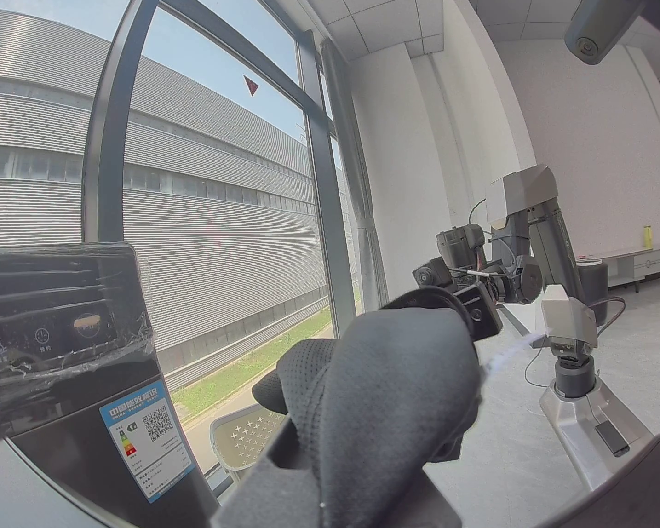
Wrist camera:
The 3D distance between pixel x=456, y=145 and pixel x=331, y=308 comes to 201 cm.
In the real scene, pixel x=463, y=201 and pixel x=384, y=182 are separated by 82 cm, point to point.
Seen from the camera, pixel x=331, y=308 lies at a depth of 164 cm.
Of pixel x=165, y=96 and pixel x=463, y=201, the one farther from the camera is pixel x=463, y=201.
